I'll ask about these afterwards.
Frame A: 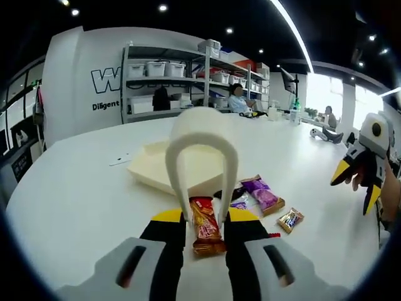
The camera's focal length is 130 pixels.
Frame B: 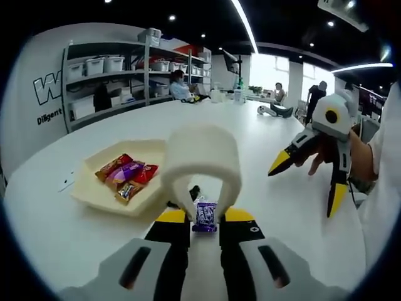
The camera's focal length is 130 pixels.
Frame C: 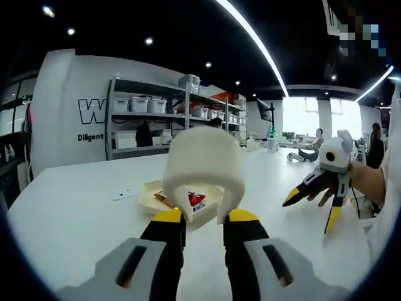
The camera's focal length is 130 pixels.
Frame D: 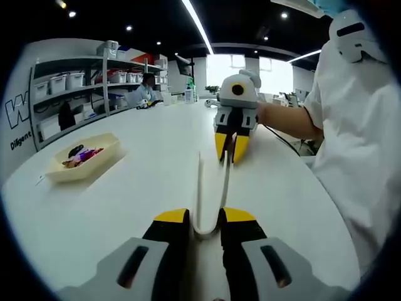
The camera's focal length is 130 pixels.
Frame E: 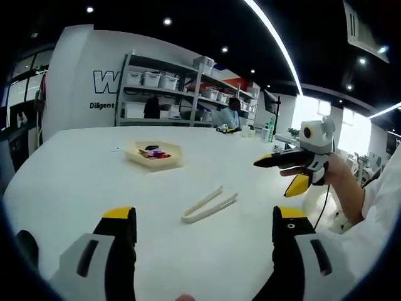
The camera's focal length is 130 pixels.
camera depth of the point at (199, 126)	10.7 ft
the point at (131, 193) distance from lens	0.8 ft
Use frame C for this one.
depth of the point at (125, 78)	5.1 ft
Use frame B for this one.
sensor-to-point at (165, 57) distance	8.6 ft
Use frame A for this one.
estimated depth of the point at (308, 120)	7.6 ft
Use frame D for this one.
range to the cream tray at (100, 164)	0.6 ft
